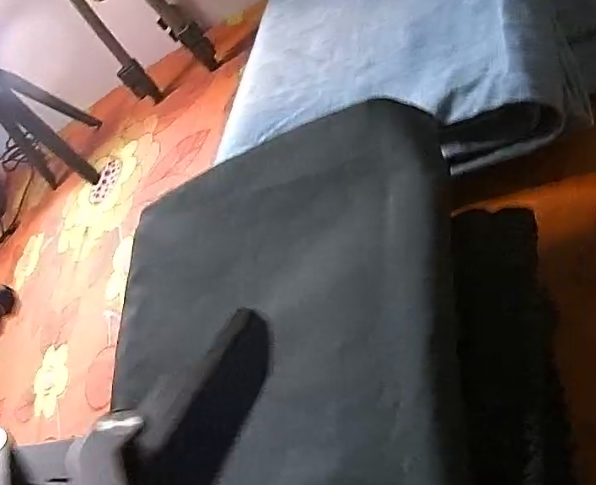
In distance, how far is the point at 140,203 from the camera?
17.76 inches

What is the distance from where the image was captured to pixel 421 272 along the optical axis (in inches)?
6.60

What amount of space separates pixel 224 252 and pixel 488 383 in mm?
146

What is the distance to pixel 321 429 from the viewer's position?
174 millimetres

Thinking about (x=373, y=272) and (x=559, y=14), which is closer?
(x=373, y=272)

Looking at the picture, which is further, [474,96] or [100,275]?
[100,275]

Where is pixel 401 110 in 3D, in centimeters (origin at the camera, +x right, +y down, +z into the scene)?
(4.2, -5.4, 20.4)

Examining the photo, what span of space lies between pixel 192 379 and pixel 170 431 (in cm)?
1.3

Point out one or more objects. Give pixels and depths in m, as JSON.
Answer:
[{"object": "black garment", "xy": [516, 406], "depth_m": 0.148}]

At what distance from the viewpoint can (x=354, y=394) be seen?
6.63 inches

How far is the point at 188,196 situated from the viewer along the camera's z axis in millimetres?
285

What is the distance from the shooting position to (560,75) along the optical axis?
0.671 ft

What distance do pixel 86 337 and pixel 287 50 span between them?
280 millimetres

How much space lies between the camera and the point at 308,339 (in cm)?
19.3

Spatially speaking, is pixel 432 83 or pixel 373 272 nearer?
pixel 373 272

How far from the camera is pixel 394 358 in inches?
6.36

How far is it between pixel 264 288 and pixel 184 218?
0.084 metres

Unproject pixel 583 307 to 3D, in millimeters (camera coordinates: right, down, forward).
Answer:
(116, 30, 190)
